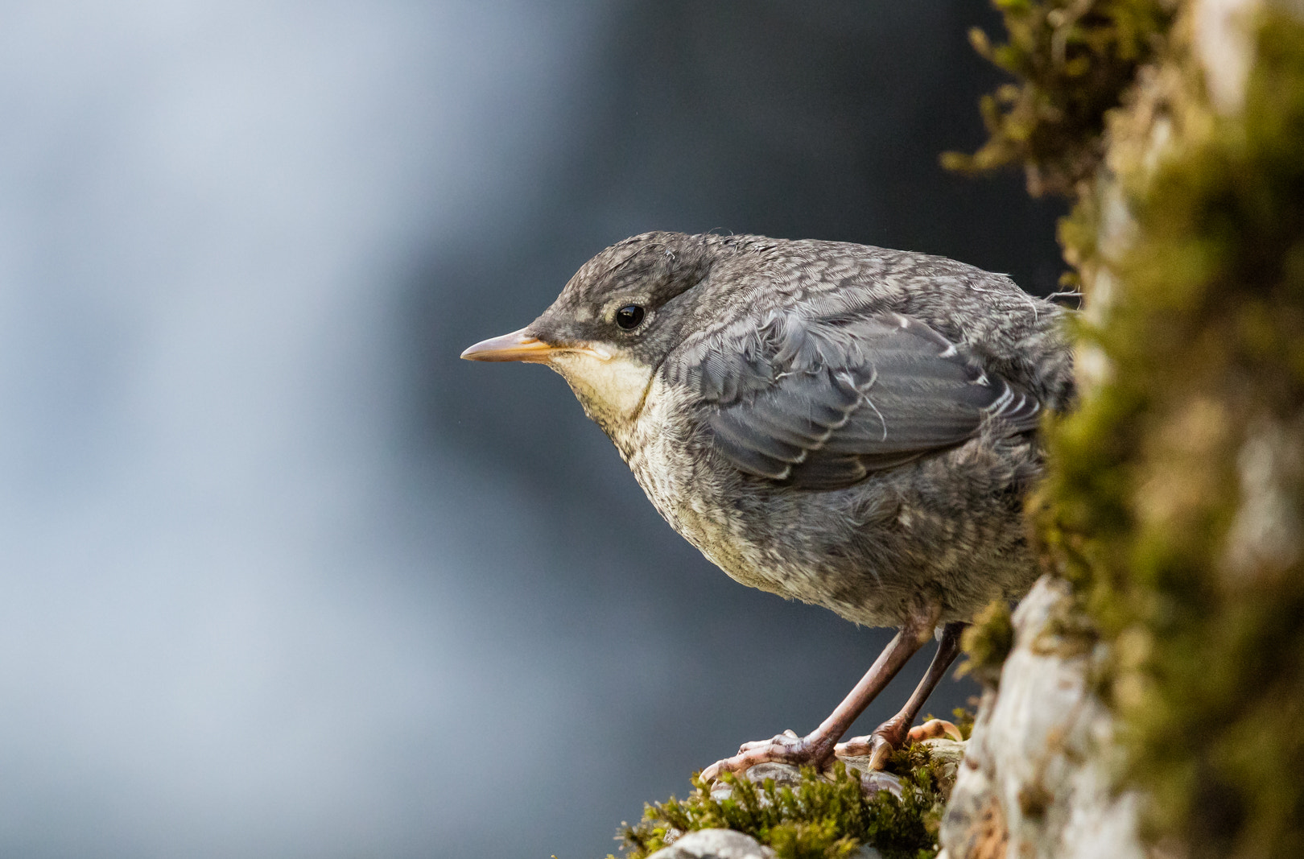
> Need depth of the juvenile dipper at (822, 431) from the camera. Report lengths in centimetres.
28.2 centimeters
